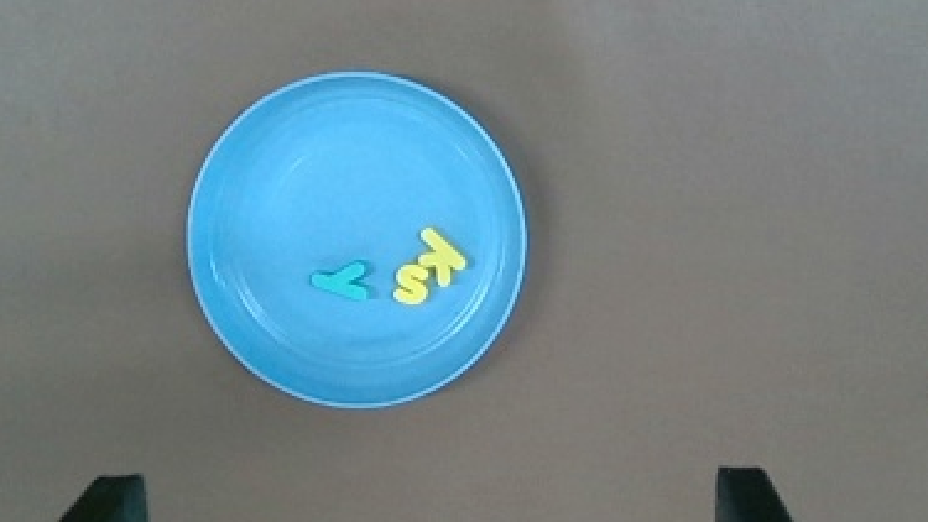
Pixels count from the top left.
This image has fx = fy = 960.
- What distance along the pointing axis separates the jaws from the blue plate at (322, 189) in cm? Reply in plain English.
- About 41.1 centimeters, forward only.
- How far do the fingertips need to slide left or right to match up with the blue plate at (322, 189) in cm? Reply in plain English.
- Estimate: 9.5 centimeters to the left.
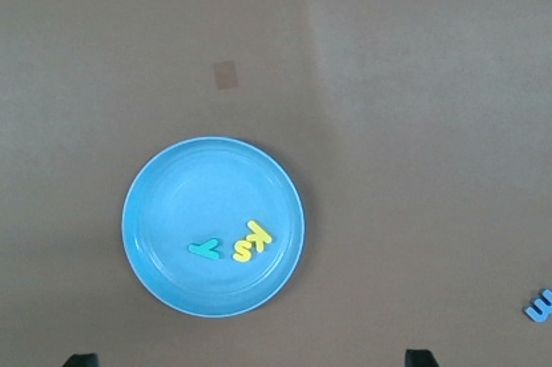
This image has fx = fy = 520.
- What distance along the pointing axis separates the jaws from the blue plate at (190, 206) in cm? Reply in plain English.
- About 41.0 centimeters, forward only.
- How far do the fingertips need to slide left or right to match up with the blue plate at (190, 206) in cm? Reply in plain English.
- Estimate: 9.8 centimeters to the left.
